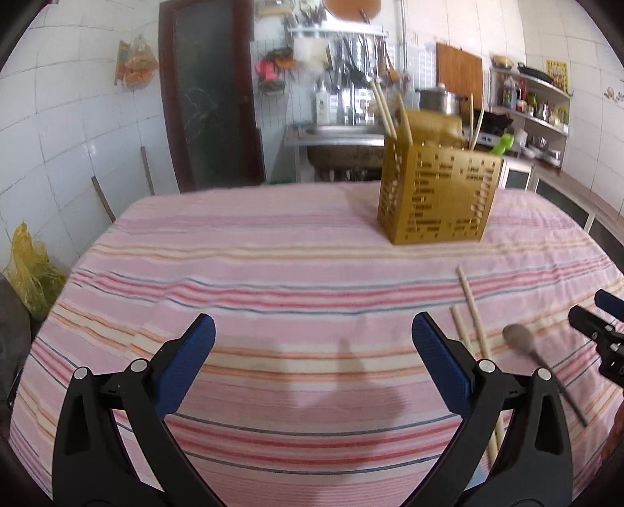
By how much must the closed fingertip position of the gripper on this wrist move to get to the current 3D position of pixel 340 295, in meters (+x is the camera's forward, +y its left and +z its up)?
(0.095, -0.027, -0.010)

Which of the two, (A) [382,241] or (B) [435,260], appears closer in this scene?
(B) [435,260]

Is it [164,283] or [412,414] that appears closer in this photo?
[412,414]

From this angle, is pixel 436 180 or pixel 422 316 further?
pixel 436 180

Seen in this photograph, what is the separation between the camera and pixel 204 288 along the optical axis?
0.757 feet

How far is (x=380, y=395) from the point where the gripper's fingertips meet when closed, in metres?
0.086

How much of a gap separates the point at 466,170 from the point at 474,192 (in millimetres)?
40

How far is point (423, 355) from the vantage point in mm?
96

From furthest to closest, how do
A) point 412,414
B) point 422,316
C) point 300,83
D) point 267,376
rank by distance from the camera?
point 300,83 → point 267,376 → point 412,414 → point 422,316

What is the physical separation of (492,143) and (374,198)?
119.3 centimetres

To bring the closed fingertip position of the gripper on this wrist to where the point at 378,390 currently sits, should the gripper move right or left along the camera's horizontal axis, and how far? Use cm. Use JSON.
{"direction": "right", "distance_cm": 4.8}

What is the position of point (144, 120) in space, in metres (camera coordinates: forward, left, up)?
(1.202, 1.168, 0.892)

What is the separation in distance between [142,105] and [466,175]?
1863mm

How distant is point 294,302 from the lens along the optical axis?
0.720 ft

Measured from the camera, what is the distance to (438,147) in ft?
0.728

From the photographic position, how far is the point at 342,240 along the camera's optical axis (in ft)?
0.980

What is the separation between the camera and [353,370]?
16.3 cm

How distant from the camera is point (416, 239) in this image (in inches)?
11.44

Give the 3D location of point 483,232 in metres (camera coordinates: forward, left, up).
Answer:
(0.310, -0.271, 0.026)

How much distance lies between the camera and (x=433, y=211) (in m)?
0.269

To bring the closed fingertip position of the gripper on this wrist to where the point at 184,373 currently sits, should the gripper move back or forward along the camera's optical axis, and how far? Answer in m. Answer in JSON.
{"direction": "back", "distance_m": 0.057}

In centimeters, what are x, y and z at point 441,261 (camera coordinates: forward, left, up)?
(25.9, -15.4, -1.5)

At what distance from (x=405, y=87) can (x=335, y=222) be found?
1430mm

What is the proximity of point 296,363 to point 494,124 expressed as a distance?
64.20 inches

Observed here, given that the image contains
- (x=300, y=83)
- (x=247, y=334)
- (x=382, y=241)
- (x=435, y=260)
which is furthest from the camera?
(x=300, y=83)

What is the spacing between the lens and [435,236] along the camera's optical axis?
29.1 centimetres

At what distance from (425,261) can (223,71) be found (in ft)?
5.162
